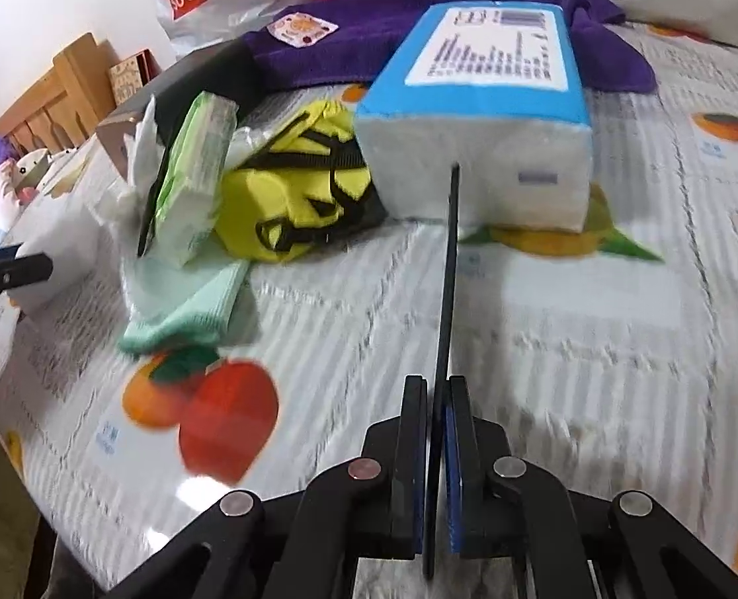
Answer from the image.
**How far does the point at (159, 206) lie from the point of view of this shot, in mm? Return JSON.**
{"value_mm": 159}

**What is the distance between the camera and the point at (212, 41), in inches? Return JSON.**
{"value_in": 19.2}

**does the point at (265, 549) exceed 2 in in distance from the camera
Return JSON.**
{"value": true}

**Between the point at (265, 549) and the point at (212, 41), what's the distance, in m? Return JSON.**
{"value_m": 0.641}

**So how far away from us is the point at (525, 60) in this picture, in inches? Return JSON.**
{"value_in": 5.5}

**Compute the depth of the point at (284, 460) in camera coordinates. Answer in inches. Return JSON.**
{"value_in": 5.1}

